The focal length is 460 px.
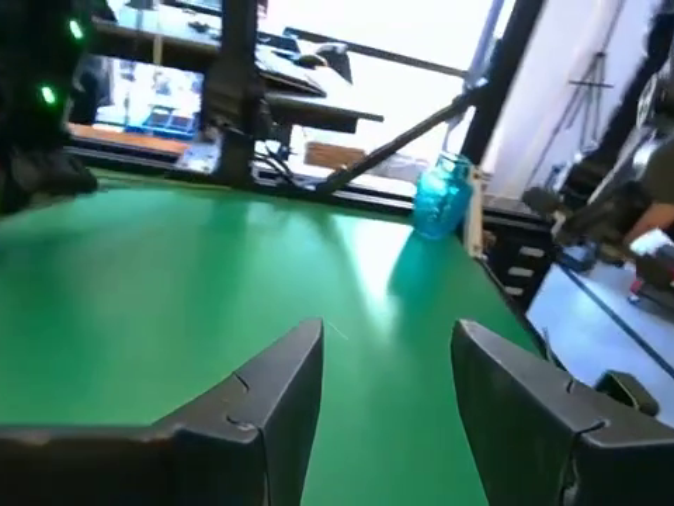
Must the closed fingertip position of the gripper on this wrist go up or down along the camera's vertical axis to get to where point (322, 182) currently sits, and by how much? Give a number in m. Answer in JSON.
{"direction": "up", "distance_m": 0.138}

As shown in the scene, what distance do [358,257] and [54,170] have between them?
1.218 feet

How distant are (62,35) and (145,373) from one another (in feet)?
0.894

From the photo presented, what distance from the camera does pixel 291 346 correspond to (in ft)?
0.284

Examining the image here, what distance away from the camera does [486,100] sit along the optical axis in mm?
703

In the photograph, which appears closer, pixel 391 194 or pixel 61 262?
pixel 61 262

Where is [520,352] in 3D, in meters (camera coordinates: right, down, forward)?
(0.035, 0.019, 0.085)

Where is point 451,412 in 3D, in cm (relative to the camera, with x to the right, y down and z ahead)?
(10.5, 14.6, 41.1)

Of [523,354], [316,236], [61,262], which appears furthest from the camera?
[316,236]

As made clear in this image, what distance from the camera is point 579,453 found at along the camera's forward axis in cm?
5.6

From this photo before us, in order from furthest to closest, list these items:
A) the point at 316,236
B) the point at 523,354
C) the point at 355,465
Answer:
the point at 316,236 > the point at 355,465 > the point at 523,354

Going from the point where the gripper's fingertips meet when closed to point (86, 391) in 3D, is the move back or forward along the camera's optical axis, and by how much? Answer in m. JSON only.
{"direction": "forward", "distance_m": 0.233}

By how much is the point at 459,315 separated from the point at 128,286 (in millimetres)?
376

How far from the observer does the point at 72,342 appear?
38.1 centimetres

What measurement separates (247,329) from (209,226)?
0.209m

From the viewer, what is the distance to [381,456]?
1.155 ft

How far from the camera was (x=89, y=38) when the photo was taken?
0.374 meters

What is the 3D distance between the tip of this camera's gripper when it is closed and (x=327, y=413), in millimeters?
291

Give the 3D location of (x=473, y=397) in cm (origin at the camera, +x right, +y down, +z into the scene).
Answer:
(2.7, 2.8, 8.8)

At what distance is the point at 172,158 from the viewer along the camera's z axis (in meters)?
0.750

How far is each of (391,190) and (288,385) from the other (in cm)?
76.6

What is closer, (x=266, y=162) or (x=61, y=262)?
(x=61, y=262)

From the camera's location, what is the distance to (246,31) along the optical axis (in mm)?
586

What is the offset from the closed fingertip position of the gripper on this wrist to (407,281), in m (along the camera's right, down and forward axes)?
(0.081, 0.018, 0.491)

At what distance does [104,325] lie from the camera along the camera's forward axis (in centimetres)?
40.5

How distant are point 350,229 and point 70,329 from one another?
40.6 centimetres
